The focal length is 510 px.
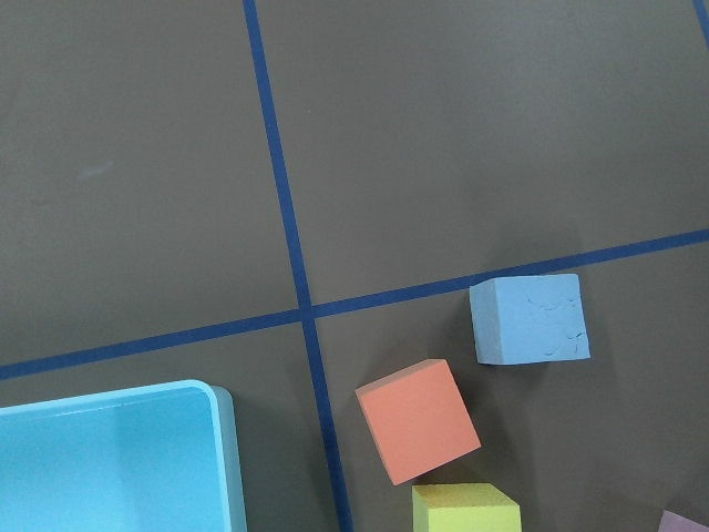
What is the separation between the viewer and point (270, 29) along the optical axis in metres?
0.433

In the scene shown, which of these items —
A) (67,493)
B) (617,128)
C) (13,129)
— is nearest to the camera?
(67,493)

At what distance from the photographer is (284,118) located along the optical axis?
0.422m

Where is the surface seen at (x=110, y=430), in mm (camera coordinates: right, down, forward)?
(-179, 119, 376)

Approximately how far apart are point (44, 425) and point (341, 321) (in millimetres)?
229

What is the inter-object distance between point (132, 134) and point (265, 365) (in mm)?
212

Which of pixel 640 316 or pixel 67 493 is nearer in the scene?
pixel 67 493

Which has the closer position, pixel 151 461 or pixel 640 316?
pixel 151 461

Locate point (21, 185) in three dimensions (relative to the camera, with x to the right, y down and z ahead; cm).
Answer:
(-26.0, -6.4, 40.0)

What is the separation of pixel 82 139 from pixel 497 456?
0.408 m

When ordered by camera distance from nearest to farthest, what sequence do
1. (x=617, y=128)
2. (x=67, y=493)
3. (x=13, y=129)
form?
(x=67, y=493) < (x=13, y=129) < (x=617, y=128)

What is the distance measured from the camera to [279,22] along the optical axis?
0.434m

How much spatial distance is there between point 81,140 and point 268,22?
0.593 ft

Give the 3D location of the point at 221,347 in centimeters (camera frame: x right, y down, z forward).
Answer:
(-10.1, 6.0, 39.1)

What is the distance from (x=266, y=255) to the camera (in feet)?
1.324

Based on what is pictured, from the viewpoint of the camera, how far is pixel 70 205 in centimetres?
40.0

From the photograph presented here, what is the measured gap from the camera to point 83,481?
1.210ft

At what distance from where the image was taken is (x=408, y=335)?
40.1 cm

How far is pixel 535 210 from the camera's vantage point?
1.391 ft

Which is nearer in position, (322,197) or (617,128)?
(322,197)

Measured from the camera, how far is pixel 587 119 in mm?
440

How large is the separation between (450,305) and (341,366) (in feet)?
0.321

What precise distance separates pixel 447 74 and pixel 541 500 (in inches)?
13.75
